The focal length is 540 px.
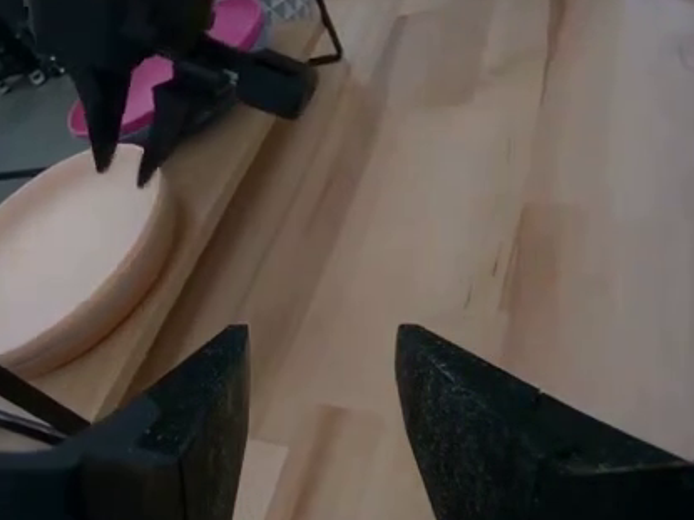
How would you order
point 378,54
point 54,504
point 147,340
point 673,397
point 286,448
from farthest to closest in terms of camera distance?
point 378,54
point 147,340
point 286,448
point 673,397
point 54,504

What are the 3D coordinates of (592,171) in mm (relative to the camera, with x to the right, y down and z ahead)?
(141, -51, 332)

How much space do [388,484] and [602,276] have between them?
14.7cm

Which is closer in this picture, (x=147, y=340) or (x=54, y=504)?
(x=54, y=504)

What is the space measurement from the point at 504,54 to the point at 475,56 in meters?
0.02

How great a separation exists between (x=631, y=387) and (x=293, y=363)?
0.16 m

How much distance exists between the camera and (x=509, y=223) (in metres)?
0.33

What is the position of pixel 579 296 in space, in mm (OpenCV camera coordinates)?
(113, 18, 281)

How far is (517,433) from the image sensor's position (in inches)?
2.63

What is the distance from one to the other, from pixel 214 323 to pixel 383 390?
12.5 centimetres

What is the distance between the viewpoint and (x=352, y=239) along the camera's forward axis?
35.5 cm

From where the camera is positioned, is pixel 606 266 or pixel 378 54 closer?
pixel 606 266

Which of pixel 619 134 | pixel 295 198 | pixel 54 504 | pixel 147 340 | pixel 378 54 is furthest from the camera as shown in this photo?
pixel 378 54

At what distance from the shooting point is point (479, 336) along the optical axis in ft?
0.93

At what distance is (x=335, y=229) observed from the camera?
36.6cm

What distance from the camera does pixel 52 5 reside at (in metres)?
0.21

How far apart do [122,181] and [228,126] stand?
3.76 inches

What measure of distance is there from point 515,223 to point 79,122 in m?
0.36

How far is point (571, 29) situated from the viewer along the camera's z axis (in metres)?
0.43

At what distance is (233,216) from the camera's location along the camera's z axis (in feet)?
1.35

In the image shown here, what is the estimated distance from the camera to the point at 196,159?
39.7 centimetres

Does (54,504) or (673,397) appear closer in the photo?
(54,504)

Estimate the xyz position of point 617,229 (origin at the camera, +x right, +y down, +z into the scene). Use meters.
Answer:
(0.140, -0.016, 0.300)
